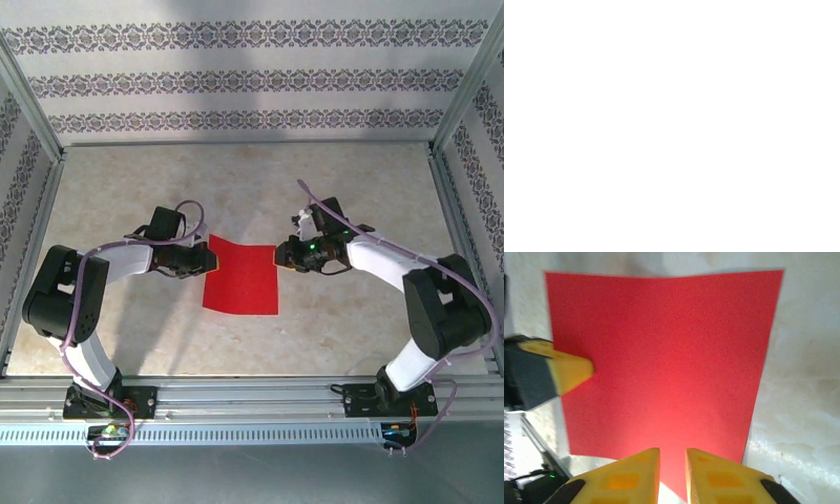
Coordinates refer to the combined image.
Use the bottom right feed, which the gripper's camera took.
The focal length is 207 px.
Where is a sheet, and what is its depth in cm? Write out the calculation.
Pixel: (662, 352)
Edges: (663, 278), (665, 485)
Span in pixels = √((665 − 663)² + (485 − 278)²) = 207 px
True span ≈ 19.4 cm
Distance from the camera = focal length × true span / span in pixels = 207 × 19.4 / 207 = 19.4 cm
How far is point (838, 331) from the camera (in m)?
0.100
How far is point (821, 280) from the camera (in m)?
0.101
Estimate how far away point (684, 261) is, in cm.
15.3
